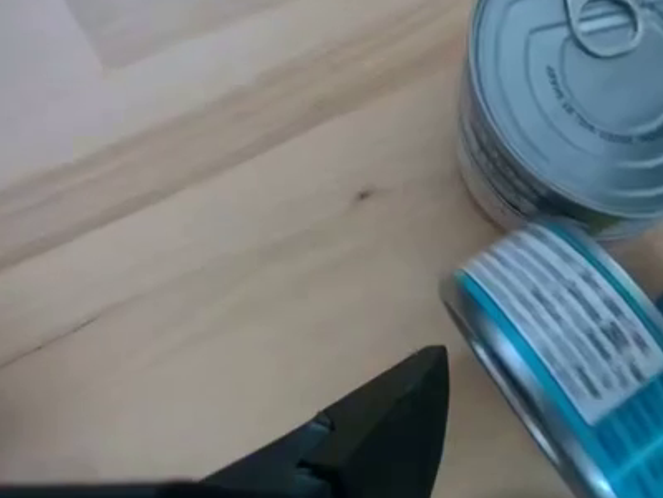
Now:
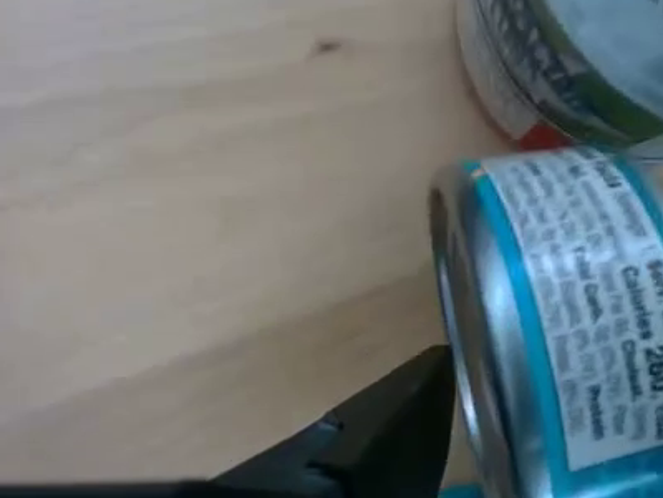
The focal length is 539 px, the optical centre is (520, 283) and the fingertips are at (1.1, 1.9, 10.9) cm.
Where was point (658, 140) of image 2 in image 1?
[618, 225]
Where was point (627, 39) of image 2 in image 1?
[579, 162]
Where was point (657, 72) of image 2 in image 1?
[608, 180]
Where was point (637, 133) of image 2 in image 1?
[601, 224]
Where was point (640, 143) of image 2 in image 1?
[604, 229]
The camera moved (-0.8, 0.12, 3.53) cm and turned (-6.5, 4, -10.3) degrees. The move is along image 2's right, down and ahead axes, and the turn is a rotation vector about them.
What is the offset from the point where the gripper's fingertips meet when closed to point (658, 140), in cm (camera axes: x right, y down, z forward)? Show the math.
Same point in image 1: (618, 225)
Lens distortion: small
Without the rotation = (618, 225) rotated by (6.5, -4, 10.3) degrees = (595, 179)
Shift in x = 595 - 658 = -63 px
Pixels from centre = 595 - 520 = 75 px
Depth = (focal length · move right - pixels from centre · move ahead) / shift = (539 · (-0.8) - 75 · 3.53) / (-63) = (-431.2 - 264.75) / (-63) = -695.95 / (-63) = 11.0 cm
Right of the camera = (x - centre x) · depth / focal length = (658 - 520) · 11.0 / 539 = 2.8 cm
Down from the camera = (y - centre y) · depth / focal length = (140 - 283) · 11.0 / 539 = -2.9 cm
From the fingertips = (right, down, depth) - fingertips = (2.8, -2.9, 11.0) - (1.1, 1.9, 10.9) = (1.7, -4.8, 0.1) cm
Is that point where the fingertips would close? no
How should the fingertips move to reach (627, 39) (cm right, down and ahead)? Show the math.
Same point in image 1: (579, 162)
Lens distortion: small
Without the rotation = (579, 162) rotated by (6.5, -4, 10.3) degrees = (569, 107)
Shift in y = 107 - 39 = 68 px
Pixels from centre = 107 - 283 = -176 px
Depth = (focal length · move down - pixels from centre · move ahead) / shift = (539 · 0.12 - (-176) · 3.53) / 68 = (64.68 - (-621.28)) / 68 = 685.96 / 68 = 10.1 cm
Right of the camera = (x - centre x) · depth / focal length = (627 - 520) · 10.1 / 539 = 2.0 cm
Down from the camera = (y - centre y) · depth / focal length = (39 - 283) · 10.1 / 539 = -4.6 cm
From the fingertips = (right, down, depth) - fingertips = (2.0, -4.6, 10.1) - (1.1, 1.9, 10.9) = (0.9, -6.5, -0.8) cm
Is that point where the fingertips would close? no
